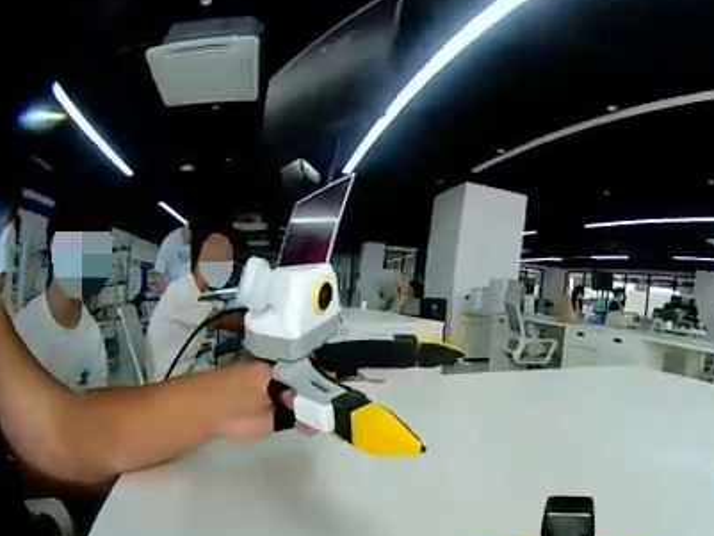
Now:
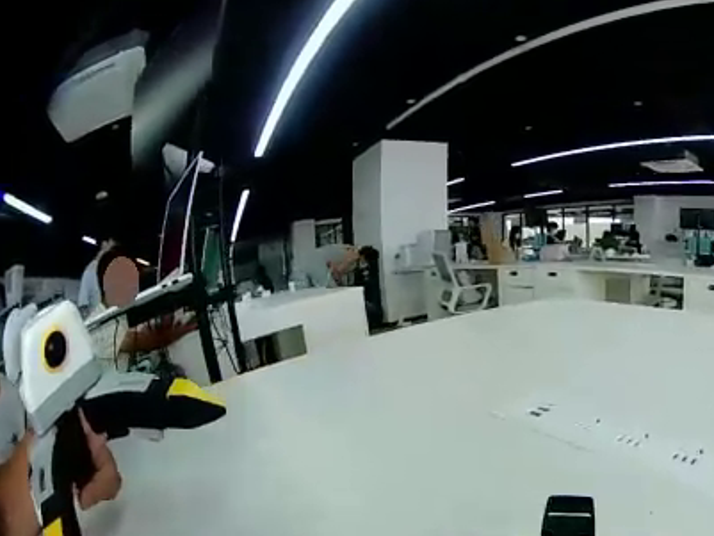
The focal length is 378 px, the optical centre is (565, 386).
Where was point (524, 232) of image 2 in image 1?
[586, 292]
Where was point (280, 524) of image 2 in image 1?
[503, 491]
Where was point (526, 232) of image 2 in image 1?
[588, 293]
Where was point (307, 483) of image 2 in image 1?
[508, 470]
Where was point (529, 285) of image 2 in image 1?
[593, 348]
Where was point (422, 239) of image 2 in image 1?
[495, 285]
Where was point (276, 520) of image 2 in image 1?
[498, 489]
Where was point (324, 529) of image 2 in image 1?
[543, 496]
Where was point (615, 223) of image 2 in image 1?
[675, 295]
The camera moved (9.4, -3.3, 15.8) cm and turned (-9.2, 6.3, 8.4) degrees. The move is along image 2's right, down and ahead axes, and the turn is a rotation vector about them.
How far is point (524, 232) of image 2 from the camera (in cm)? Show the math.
Match in image 1: (586, 292)
Lens distortion: too large to triangulate
Depth ≈ 467.6 cm
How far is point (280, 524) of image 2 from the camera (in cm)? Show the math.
Match in image 1: (503, 491)
Lens distortion: too large to triangulate
Depth ≈ 17.0 cm
